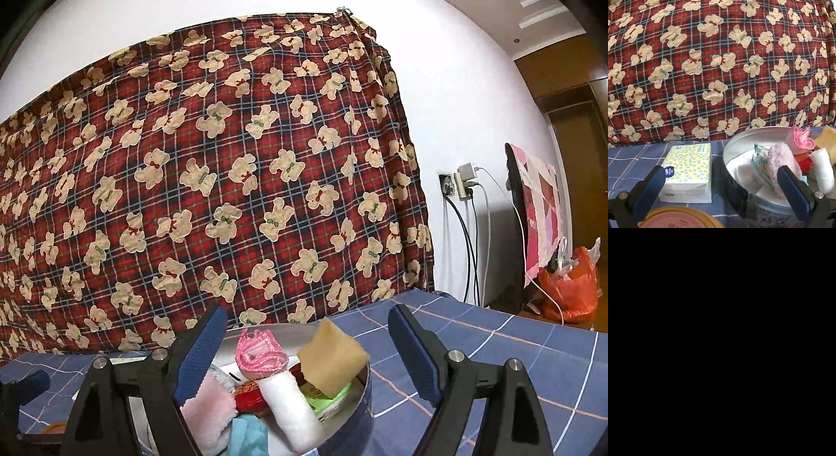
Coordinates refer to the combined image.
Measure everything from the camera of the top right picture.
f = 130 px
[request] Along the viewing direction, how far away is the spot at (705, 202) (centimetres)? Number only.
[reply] 18.3
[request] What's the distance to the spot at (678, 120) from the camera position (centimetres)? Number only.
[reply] 39.5
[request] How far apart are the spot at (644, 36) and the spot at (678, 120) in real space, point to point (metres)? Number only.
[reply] 0.288
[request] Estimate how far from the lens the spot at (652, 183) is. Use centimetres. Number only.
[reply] 7.8
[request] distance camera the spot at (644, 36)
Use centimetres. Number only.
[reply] 30.0
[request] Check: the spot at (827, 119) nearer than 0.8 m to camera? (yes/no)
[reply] Yes
